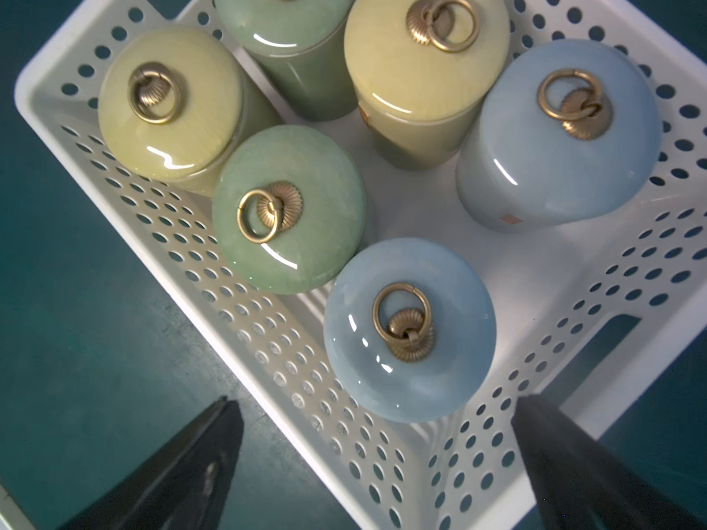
When pixel columns are numbered from the right, which object has the smaller column index, the pale-blue tea canister at (409, 308) or the green canister at (288, 34)?
The pale-blue tea canister.
Would nudging the pale-blue tea canister at (409, 308) leftward in the camera's view give it more room from the green canister at (288, 34)?
No.
Measuring distance in pixels from the image's bottom edge, which of the pale-blue tea canister at (409, 308) or the green canister at (288, 34) is farther?
The green canister.
After turning this image 90 degrees to the left, is the white perforated basket at (656, 262) in the top or bottom half?
Top.
